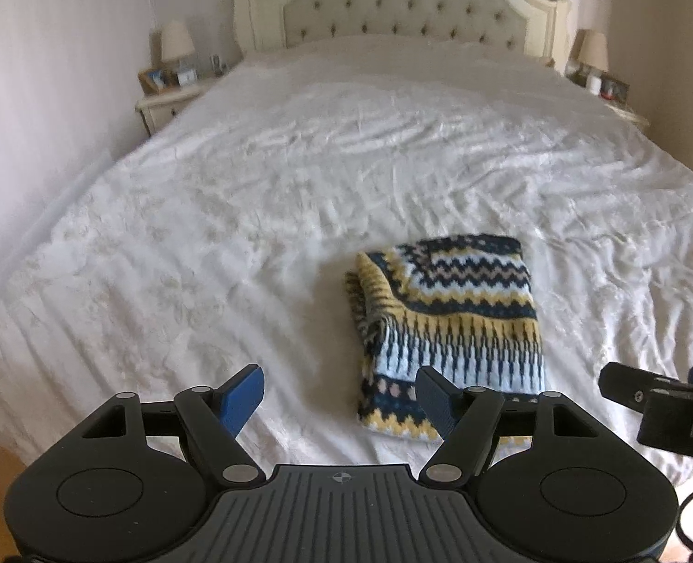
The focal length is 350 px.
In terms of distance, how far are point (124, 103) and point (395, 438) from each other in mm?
1959

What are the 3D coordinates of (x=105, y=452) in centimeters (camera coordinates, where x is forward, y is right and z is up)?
(5.6, -5.4, -3.8)

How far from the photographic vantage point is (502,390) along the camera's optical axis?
294 millimetres

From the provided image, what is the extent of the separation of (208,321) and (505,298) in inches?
13.41

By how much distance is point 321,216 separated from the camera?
1.676 ft

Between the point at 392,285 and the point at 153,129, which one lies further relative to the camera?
the point at 153,129

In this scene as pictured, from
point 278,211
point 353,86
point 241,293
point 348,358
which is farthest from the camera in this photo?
point 353,86

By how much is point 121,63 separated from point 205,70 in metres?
0.52

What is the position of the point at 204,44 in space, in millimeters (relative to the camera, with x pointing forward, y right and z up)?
(1540, -827, 1414)

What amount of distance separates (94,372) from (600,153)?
1.19m

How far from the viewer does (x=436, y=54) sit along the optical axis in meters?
1.27

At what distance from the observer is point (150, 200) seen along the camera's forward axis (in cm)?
55.1

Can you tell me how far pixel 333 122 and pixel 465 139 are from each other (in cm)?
31.7

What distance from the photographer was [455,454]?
6.6 cm

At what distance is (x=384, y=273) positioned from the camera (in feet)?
1.29

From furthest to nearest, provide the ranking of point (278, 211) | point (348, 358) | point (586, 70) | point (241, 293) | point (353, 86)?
point (586, 70), point (353, 86), point (278, 211), point (241, 293), point (348, 358)

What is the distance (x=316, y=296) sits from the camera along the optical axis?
0.40 m

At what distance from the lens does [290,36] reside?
1494 mm

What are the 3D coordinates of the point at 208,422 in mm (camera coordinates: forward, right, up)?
(77, -35, -36)

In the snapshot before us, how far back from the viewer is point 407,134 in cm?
72.7

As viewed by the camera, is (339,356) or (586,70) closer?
(339,356)

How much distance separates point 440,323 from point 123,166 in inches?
29.73

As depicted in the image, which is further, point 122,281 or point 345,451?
point 122,281
